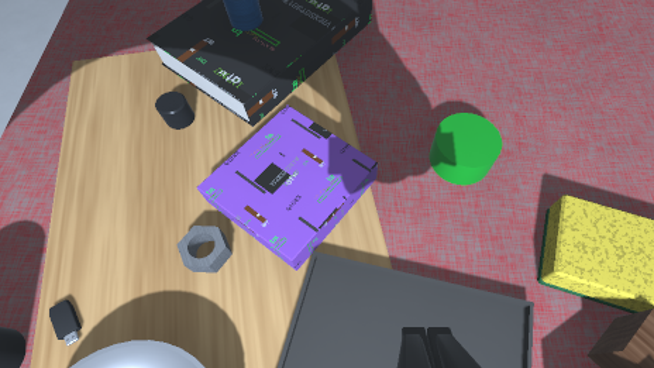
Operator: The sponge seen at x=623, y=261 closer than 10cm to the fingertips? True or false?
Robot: false
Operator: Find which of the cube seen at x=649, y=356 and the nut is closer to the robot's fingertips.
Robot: cube
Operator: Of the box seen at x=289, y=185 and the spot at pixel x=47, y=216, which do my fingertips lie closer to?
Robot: box seen at x=289, y=185
